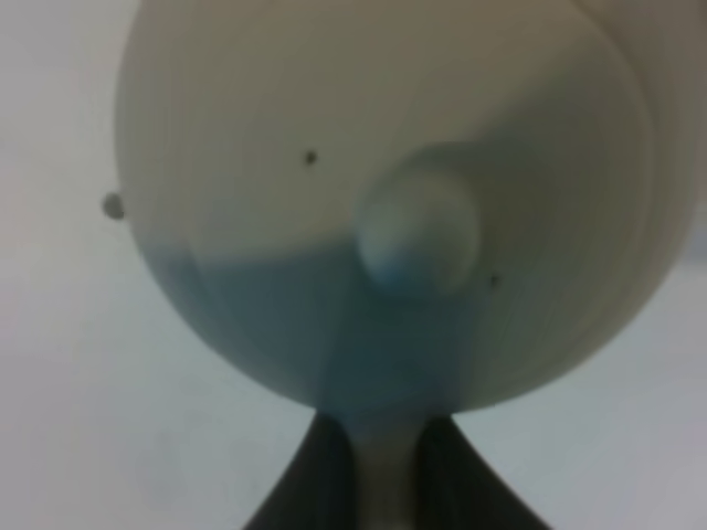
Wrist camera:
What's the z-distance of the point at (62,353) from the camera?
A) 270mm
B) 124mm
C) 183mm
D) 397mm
C
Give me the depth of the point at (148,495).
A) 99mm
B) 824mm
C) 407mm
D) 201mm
D
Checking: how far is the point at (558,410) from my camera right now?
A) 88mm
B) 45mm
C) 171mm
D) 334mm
C
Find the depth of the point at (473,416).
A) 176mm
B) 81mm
A
